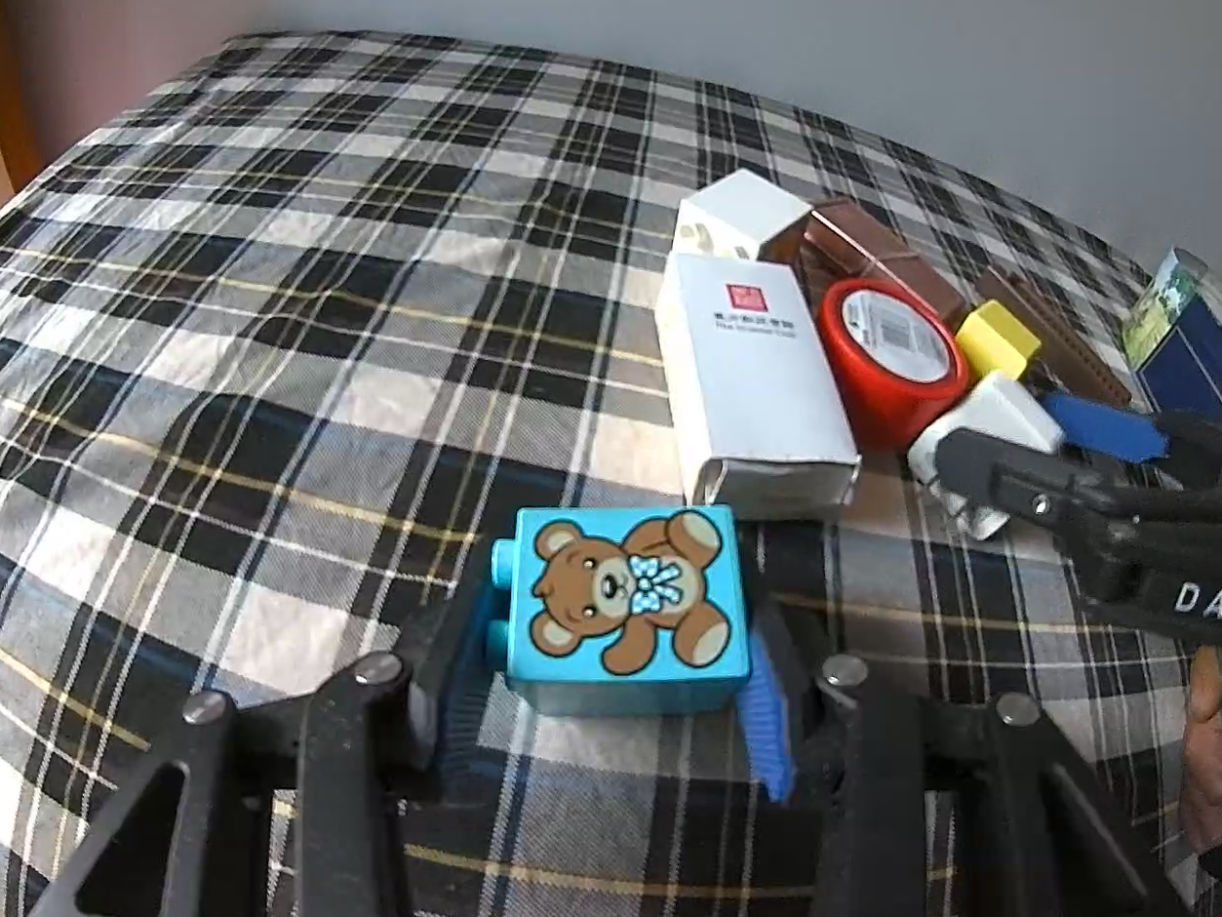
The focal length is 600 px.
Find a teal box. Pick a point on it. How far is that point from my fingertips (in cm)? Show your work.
Where the fingertips would meet: at (609, 564), depth ≈ 13.1 cm
Teal box: at (625, 610), depth ≈ 9.6 cm
Ahead = object depth - fingertip depth = 9.6 - 13.1 = -3.5 cm
Right of the fingertips ≈ 0.3 cm
Down from the fingertips ≈ -0.1 cm
Distance = √(ahead² + right² + down²) = √((-3.5)² + 0.3² + (-0.1)²) = 3.5 cm
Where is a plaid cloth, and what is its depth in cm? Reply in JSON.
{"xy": [229, 394], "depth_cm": 14.0}
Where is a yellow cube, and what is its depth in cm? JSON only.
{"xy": [994, 341], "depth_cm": 18.1}
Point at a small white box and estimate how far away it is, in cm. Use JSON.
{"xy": [766, 442], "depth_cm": 13.0}
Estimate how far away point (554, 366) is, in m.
0.17
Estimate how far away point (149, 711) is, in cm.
8.6
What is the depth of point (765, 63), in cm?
35.1
